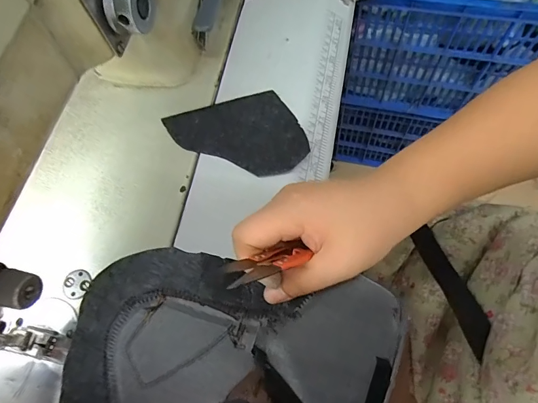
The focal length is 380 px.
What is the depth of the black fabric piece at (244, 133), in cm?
36.3
